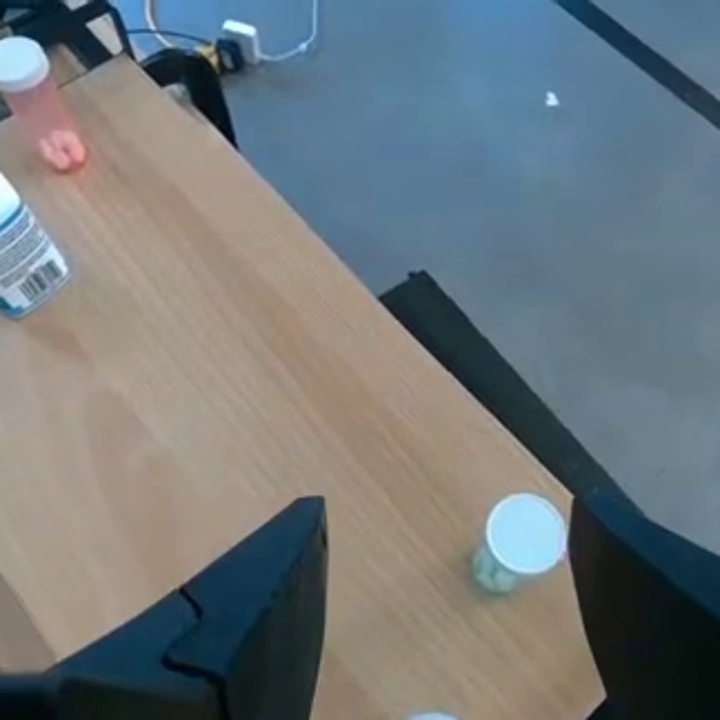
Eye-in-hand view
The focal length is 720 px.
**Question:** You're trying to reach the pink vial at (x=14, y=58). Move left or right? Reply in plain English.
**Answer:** Should be left.

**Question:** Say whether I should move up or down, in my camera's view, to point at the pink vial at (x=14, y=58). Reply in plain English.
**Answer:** The answer is up.

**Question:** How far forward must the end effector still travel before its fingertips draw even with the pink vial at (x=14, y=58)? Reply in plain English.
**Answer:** 25 centimetres more.

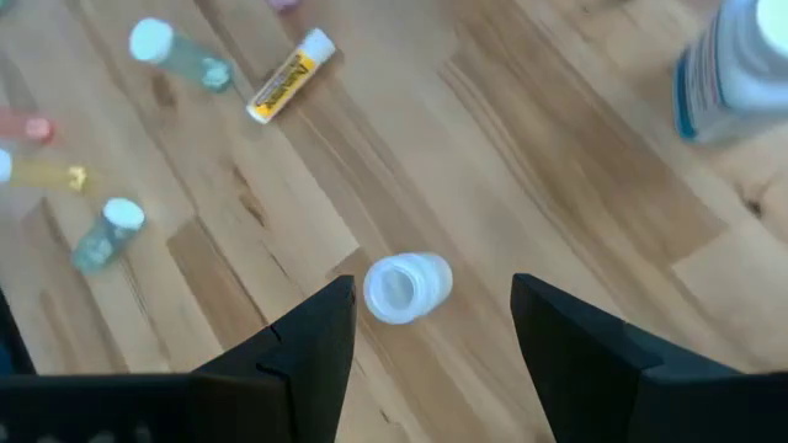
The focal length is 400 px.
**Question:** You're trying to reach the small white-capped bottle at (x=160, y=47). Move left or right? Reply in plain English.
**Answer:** Should be left.

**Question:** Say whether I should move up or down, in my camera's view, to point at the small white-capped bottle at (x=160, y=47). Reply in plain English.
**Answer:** The answer is up.

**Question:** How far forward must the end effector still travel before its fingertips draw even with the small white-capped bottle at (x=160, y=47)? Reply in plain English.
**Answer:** 17 centimetres more.

